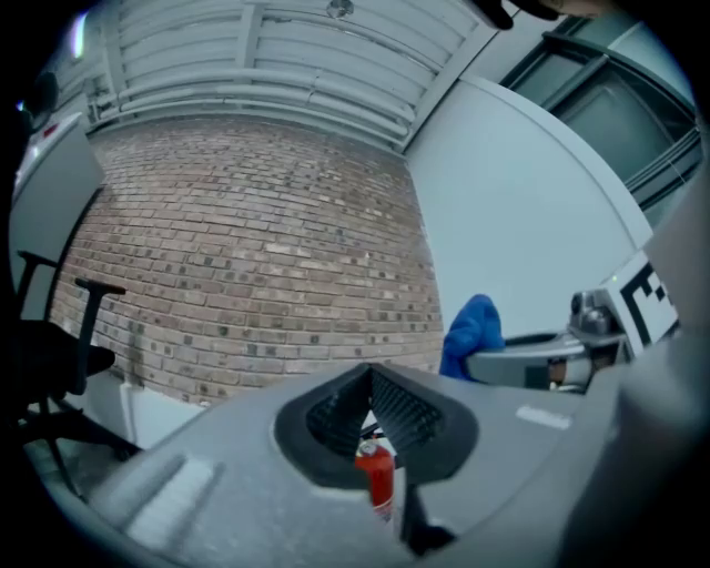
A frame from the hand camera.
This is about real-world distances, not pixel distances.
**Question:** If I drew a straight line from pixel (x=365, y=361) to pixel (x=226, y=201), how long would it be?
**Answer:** Around 1066 mm.

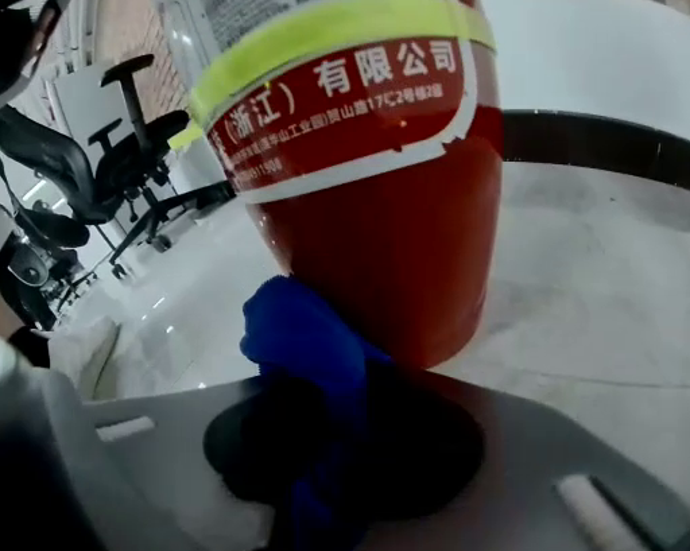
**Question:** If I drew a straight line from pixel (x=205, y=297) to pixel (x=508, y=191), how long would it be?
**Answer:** Around 440 mm.

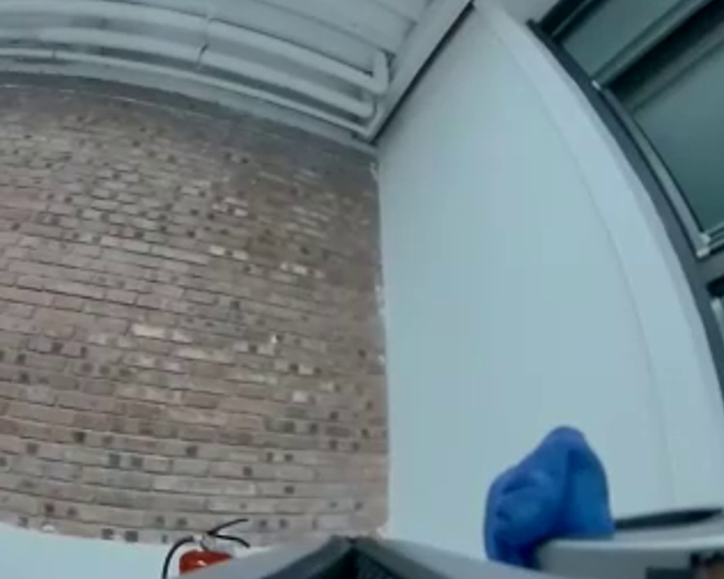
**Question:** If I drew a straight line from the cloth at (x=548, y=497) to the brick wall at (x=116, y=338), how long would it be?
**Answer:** Around 1275 mm.

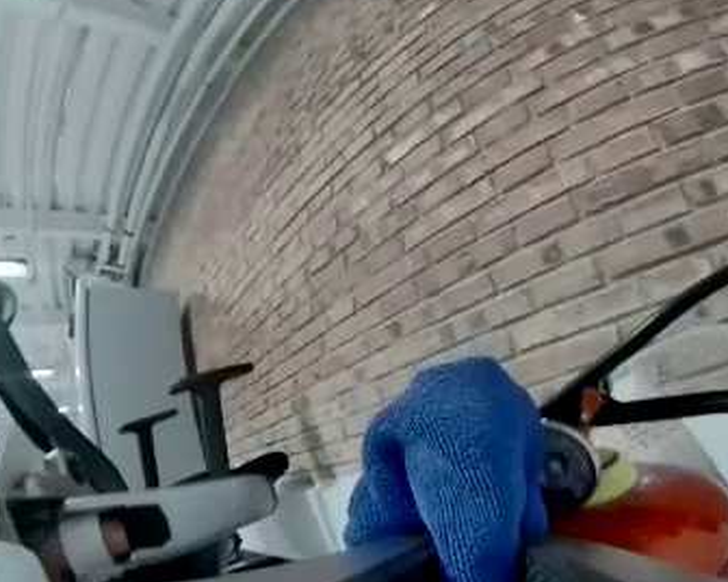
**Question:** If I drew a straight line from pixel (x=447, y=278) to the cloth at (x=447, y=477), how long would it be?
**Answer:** Around 581 mm.

